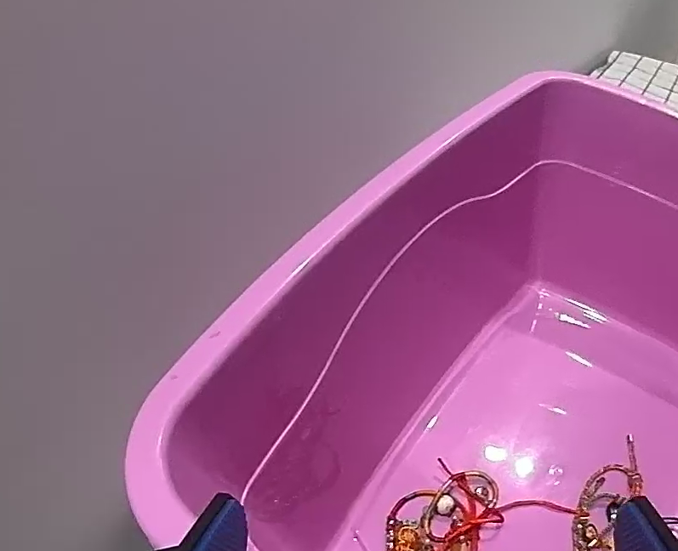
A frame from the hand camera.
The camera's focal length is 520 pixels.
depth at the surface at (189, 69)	0.255 m
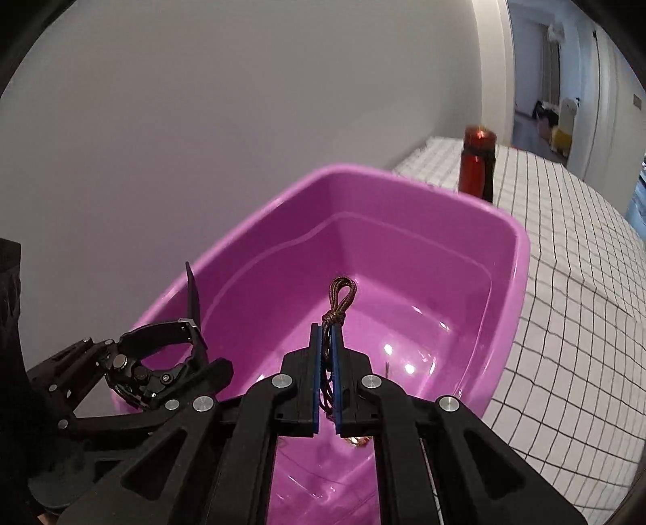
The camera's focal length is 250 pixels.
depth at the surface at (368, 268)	0.371 m
